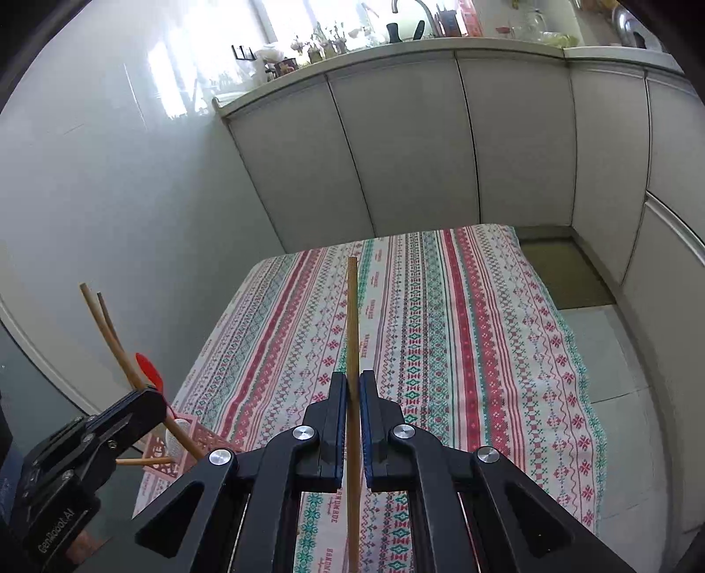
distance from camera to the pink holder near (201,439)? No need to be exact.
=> 22 cm.
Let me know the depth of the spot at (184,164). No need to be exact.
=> 61 cm.
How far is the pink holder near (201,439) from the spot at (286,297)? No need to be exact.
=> 33 cm.
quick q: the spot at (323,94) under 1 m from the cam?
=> Yes.
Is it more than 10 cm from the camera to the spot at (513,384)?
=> Yes.
